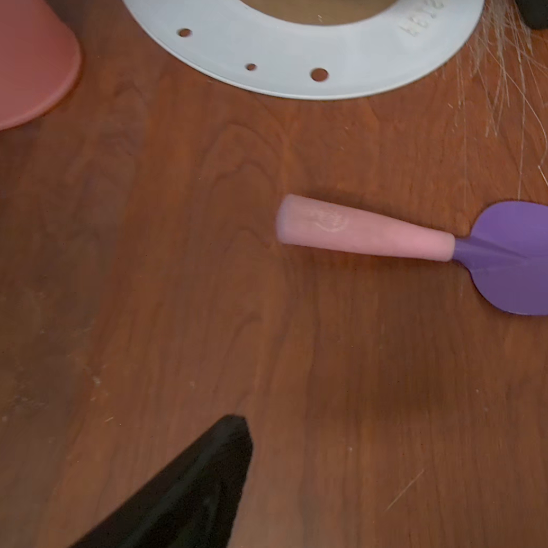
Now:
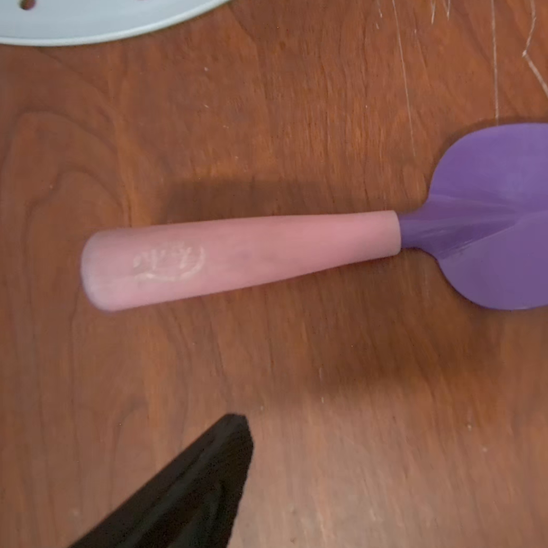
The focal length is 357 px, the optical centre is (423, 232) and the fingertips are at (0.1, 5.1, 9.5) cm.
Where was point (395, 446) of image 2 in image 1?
[424, 391]
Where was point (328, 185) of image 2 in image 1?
[408, 211]
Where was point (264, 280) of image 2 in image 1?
[370, 251]
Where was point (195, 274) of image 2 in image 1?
[339, 231]
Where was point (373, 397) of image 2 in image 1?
[415, 353]
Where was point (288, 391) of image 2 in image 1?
[358, 334]
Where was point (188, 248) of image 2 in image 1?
[340, 215]
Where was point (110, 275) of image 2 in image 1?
[297, 216]
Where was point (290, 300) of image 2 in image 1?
[371, 276]
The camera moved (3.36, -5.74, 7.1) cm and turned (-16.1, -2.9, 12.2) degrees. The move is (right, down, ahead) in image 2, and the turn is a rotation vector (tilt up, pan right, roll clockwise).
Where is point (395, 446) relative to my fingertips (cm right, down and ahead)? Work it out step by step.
In image 1: (424, 391)
Lens distortion: small
With the camera's turn undone = (424, 391) rotated by (16.1, 2.9, -12.2) degrees = (462, 277)
Disparity in y = 277 - 446 = -169 px
Pixels from centre = 277 - 232 = 45 px
Depth = (focal length * move down - pixels from centre * move ahead) / disparity = (357 * (-5.74) - 45 * 7.1) / (-169) = (-2049.18 - 319.5) / (-169) = -2368.68 / (-169) = 14.0 cm
Right of the camera ~ -1.1 cm
Down from the camera ~ 7.9 cm
From the fingertips = (right, down, depth) - fingertips = (-1.1, 7.9, 14.0) - (0.1, 5.1, 9.5) = (-1.2, 2.8, 4.5) cm
Between the fingers? no
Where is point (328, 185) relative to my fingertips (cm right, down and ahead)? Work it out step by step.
In image 1: (408, 211)
Lens distortion: small
With the camera's turn undone = (408, 211) rotated by (16.1, 2.9, -12.2) degrees = (410, 109)
Disparity in x = 410 - 328 = 82 px
Pixels from centre = 410 - 423 = -13 px
Depth = (focal length * move right - pixels from centre * move ahead) / disparity = (357 * 3.36 - (-13) * 7.1) / 82 = (1199.52 - (-92.3)) / 82 = 1291.82 / 82 = 15.8 cm
Right of the camera ~ -4.2 cm
Down from the camera ~ -1.9 cm
From the fingertips = (right, down, depth) - fingertips = (-4.2, -1.9, 15.8) - (0.1, 5.1, 9.5) = (-4.3, -7.0, 6.3) cm
Between the fingers? no
